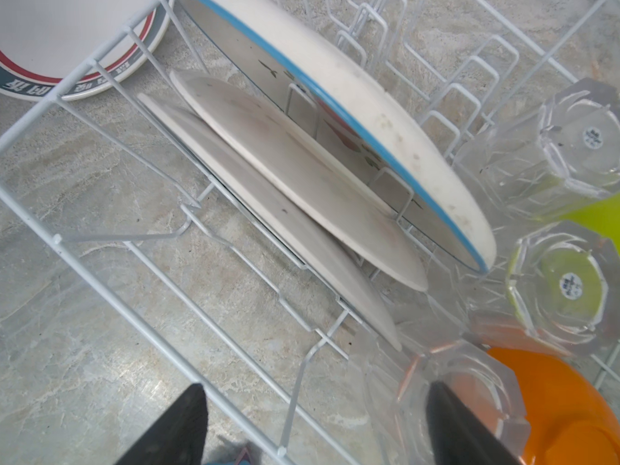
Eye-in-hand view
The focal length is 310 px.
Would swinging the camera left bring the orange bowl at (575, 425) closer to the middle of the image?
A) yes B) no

B

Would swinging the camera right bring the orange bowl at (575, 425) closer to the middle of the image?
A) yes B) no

A

